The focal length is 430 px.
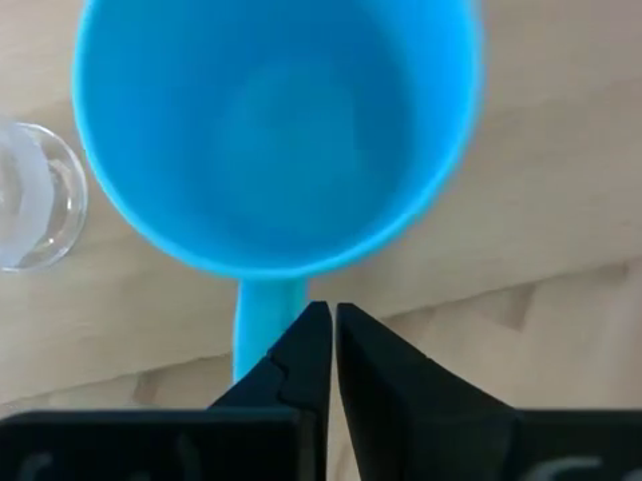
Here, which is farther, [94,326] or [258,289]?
[94,326]

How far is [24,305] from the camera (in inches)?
7.78

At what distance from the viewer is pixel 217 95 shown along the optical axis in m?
0.15

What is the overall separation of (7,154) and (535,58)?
9.48 inches

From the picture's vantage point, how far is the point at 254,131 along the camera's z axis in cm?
16.6

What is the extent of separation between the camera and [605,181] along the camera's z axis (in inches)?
7.20

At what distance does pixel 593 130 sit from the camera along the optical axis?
0.18 meters

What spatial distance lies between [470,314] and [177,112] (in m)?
0.17

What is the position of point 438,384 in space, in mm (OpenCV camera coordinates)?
(17, 21, 66)

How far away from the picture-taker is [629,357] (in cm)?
22.7

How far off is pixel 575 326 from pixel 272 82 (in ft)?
0.63

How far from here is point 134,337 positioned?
19.5 centimetres

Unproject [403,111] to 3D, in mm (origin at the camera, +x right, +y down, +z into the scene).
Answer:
(28, -44, 152)

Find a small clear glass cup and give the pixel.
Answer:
(14, 201)

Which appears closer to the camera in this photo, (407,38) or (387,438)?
(387,438)

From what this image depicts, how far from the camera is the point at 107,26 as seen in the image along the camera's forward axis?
0.10 metres

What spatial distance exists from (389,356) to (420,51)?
93 millimetres

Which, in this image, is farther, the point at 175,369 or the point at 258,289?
the point at 175,369
